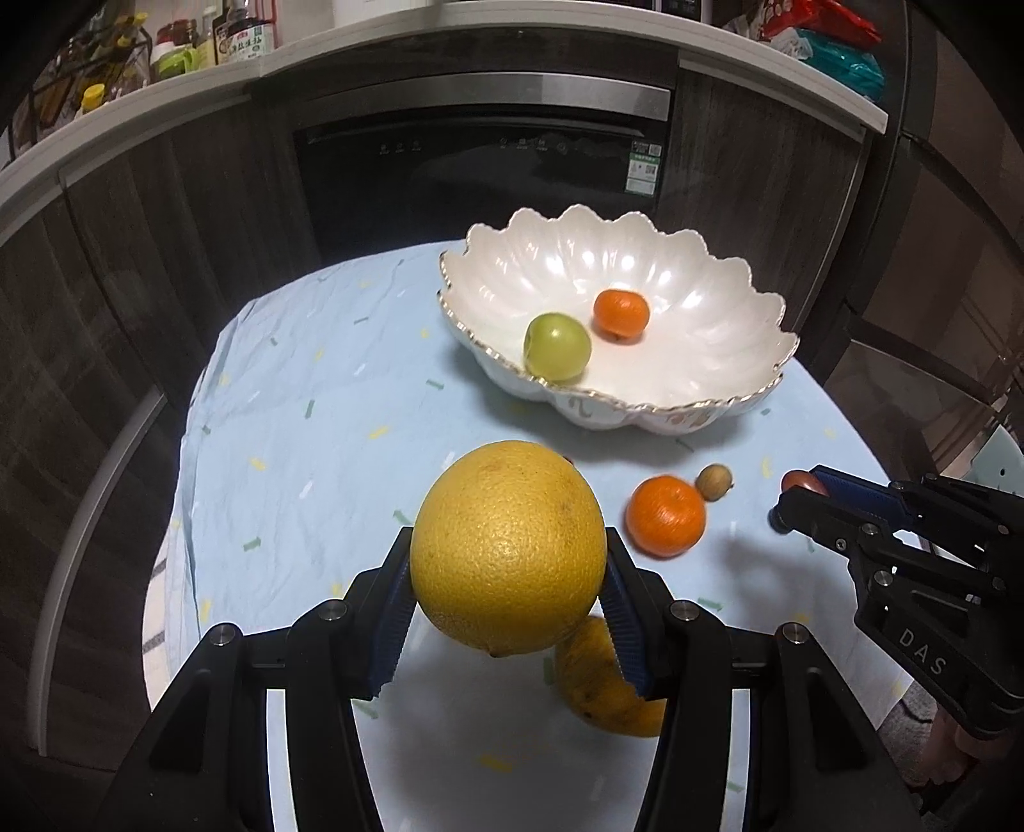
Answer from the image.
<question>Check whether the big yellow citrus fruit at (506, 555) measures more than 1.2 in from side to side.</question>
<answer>Yes</answer>
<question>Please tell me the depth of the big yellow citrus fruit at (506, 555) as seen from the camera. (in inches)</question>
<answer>3.2 in</answer>
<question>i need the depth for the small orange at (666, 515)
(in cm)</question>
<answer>18.9 cm</answer>
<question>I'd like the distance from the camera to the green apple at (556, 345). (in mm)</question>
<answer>251 mm</answer>
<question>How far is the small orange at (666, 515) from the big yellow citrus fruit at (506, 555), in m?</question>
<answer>0.137 m</answer>
